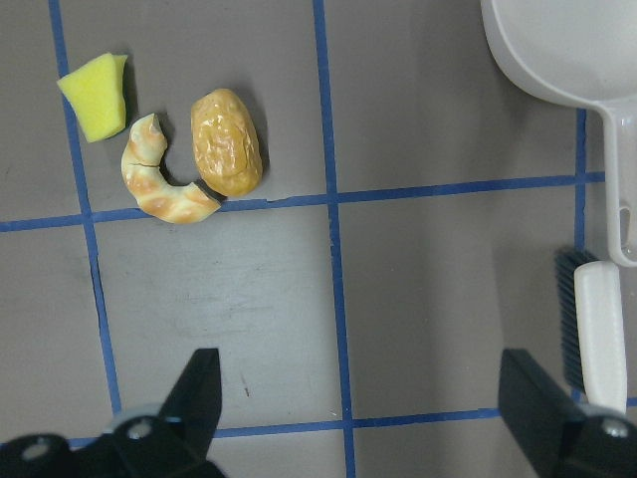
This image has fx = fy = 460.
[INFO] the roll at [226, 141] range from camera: 0.389 metres
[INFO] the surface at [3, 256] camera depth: 0.453 metres
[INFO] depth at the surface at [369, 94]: 0.437 metres
